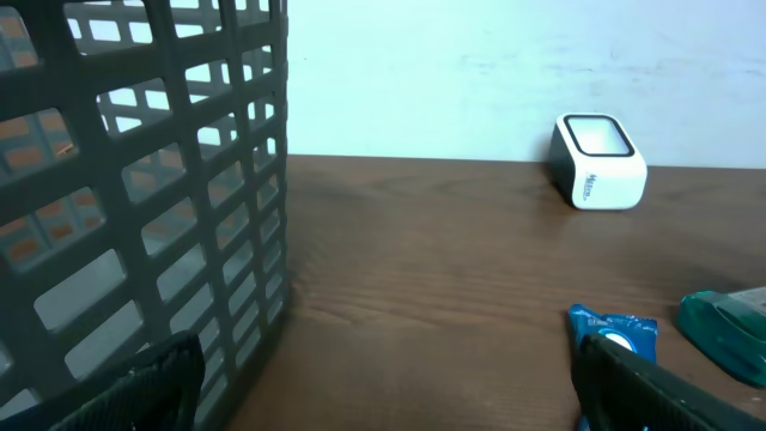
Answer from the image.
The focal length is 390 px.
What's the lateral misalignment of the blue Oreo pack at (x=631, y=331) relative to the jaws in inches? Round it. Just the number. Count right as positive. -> 7
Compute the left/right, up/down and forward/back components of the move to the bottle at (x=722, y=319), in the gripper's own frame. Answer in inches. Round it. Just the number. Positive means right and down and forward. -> (10, 5, 6)
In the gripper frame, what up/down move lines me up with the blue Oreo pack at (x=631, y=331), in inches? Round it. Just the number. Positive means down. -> 5
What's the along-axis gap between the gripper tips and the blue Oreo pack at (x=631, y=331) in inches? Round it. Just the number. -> 6
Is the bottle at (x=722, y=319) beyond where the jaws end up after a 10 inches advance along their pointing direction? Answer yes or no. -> No
